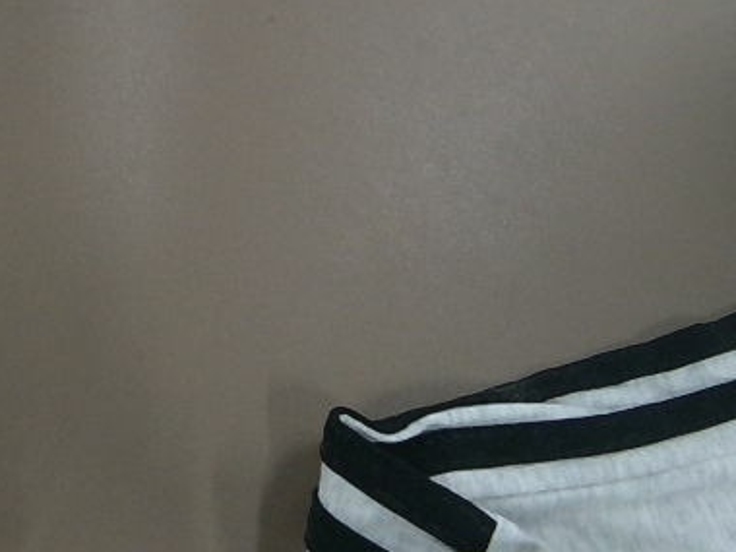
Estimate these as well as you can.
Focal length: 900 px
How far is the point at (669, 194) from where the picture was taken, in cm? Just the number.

32.3

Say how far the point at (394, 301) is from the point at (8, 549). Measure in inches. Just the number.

5.0

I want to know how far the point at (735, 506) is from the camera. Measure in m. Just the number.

0.286

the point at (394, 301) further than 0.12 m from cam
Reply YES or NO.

YES.

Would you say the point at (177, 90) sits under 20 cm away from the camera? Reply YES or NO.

NO.

